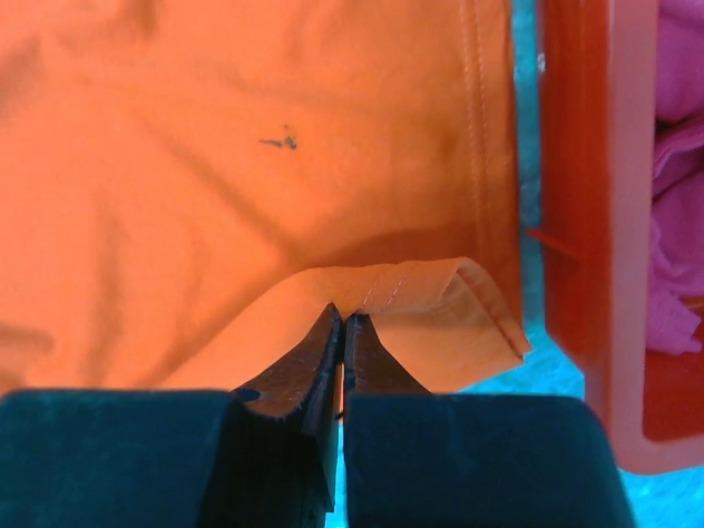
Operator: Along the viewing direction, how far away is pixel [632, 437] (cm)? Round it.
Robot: 14 cm
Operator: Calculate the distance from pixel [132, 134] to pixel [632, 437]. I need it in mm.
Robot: 217 mm
